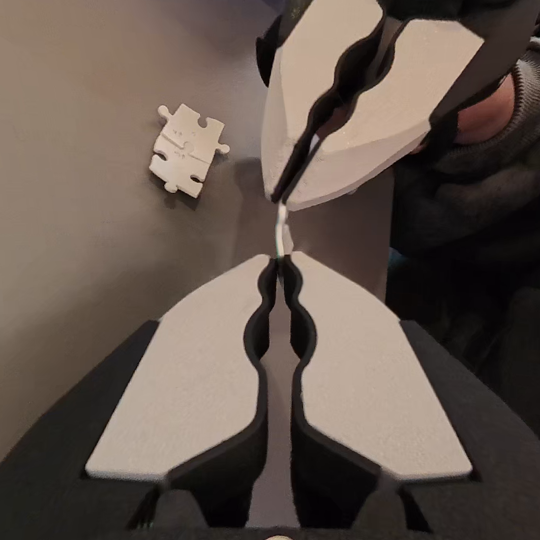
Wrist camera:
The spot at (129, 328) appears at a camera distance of 159 millimetres.
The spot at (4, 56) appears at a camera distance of 178 millimetres.
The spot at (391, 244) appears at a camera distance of 352 millimetres.
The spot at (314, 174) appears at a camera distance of 133 millimetres.
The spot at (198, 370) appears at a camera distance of 82 millimetres.
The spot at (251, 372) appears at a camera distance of 80 millimetres.
